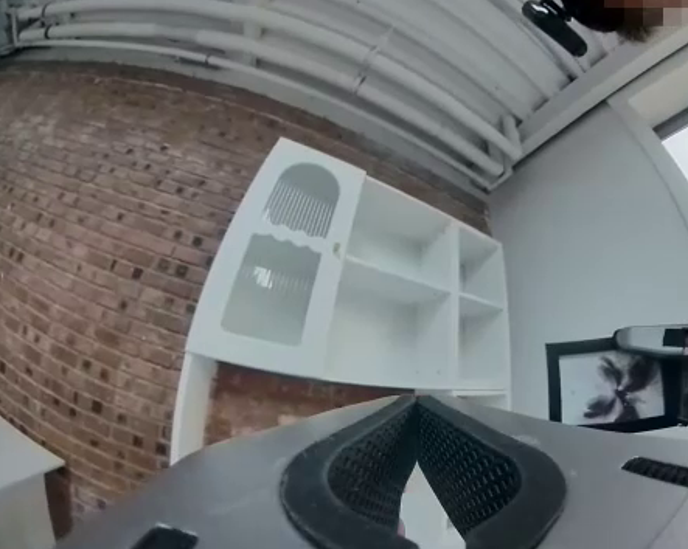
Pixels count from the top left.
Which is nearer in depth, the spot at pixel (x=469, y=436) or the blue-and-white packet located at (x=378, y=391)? no blue-and-white packet in view
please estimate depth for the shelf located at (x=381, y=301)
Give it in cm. 92.4
